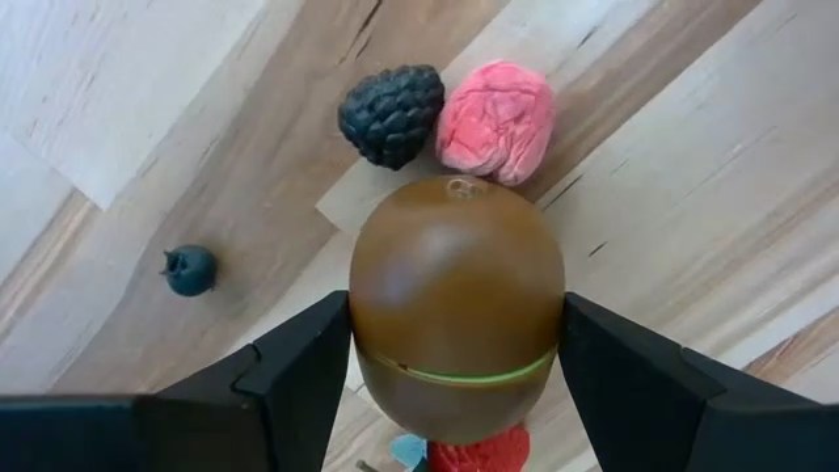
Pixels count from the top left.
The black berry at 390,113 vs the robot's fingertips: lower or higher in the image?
Higher
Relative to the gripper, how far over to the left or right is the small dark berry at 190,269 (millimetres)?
78 to the left
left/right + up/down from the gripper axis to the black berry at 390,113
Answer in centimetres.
1.8 to the left, 4.9 up
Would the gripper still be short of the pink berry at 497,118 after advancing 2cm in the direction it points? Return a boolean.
False
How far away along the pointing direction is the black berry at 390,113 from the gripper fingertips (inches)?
0.3
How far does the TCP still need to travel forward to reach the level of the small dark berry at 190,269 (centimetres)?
1.7
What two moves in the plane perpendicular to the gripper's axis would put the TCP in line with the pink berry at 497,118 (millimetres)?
8 to the right, 48 up
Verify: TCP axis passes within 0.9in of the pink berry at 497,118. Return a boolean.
False
